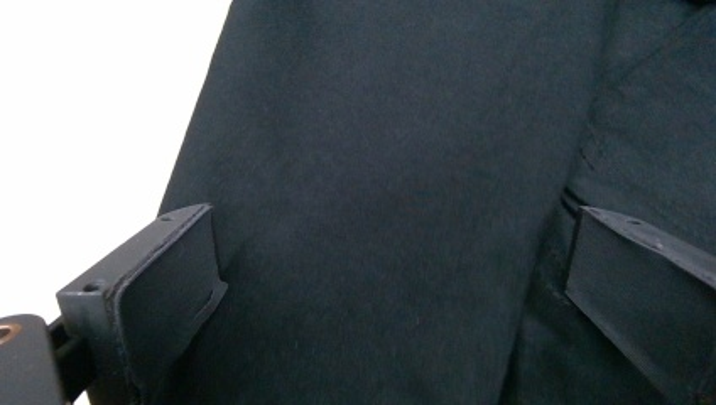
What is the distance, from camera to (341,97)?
129mm

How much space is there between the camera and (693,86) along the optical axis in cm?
13.9

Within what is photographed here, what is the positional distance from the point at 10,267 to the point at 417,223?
0.13 metres

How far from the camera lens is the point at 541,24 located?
15.5 cm

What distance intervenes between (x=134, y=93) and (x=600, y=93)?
0.18 meters

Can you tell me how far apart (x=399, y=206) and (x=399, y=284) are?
2.4cm

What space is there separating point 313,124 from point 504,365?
3.55 inches

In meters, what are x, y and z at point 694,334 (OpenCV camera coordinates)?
(0.056, 0.022, 0.061)

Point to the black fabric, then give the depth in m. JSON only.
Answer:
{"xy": [380, 210], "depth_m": 0.111}

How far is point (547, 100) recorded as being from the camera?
0.444 feet

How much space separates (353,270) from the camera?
0.10 m

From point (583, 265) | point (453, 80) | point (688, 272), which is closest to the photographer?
point (688, 272)

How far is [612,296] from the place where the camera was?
0.08 m

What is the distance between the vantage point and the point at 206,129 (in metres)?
0.11

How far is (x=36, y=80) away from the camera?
0.466 ft

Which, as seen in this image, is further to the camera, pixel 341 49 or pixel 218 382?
pixel 341 49

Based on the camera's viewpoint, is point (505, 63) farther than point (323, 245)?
Yes

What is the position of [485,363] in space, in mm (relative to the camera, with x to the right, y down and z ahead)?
(33, 42, 96)
